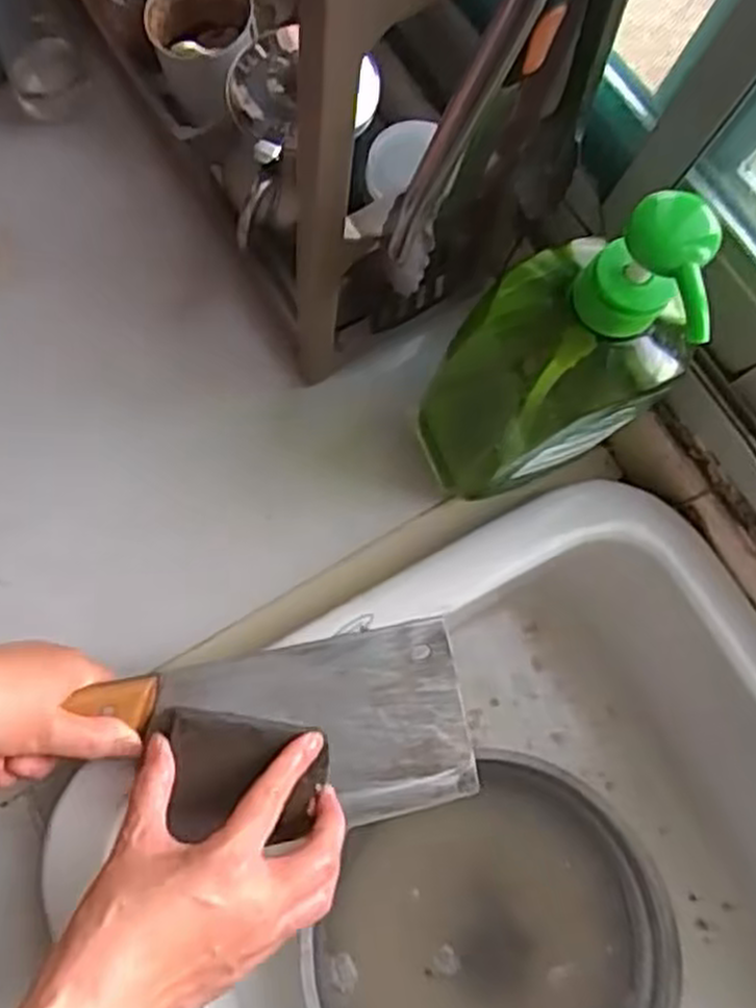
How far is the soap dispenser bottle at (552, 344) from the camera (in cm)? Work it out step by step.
Edges: (418, 427), (720, 248)
Actual size ~ 18.0 cm
Apparent size = sqrt((720 - 418)**2 + (427 - 248)**2) = 351 px
Focal length ~ 840 px
Distance from the camera = focal length * actual size / apparent size = 840 * 18.0 / 351 = 43.1 cm
